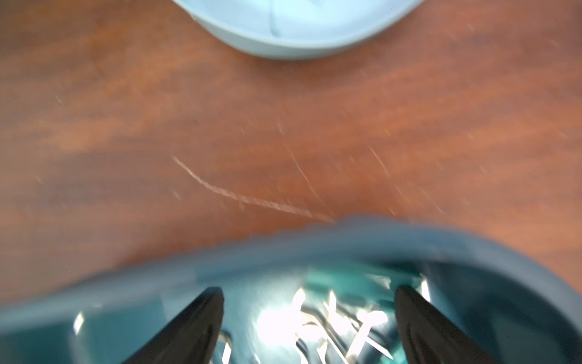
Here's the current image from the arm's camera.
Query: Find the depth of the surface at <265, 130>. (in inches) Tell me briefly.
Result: Looks like 4.6 inches.
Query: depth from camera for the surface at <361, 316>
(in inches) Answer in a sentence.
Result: It's roughly 4.5 inches from the lens.
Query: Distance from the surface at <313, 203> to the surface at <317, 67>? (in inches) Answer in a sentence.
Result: It comes to 2.8 inches.
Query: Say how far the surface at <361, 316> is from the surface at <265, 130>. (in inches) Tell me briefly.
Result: About 4.4 inches, straight-line.
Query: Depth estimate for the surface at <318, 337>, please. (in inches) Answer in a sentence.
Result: That's 4.6 inches.
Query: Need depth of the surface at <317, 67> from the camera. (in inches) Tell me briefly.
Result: Depth: 4.4 inches.
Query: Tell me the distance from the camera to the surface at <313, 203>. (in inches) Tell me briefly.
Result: 4.6 inches or so.
